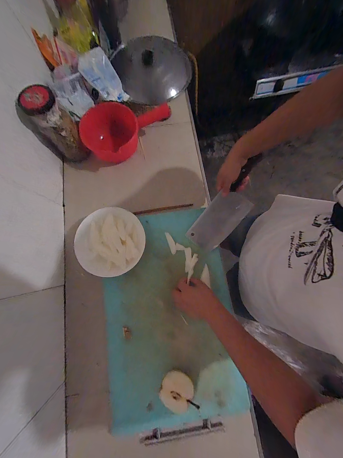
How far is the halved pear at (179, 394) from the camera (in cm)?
38.8
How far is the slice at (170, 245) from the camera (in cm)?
48.3
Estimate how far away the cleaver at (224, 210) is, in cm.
44.1
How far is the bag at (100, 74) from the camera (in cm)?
53.3
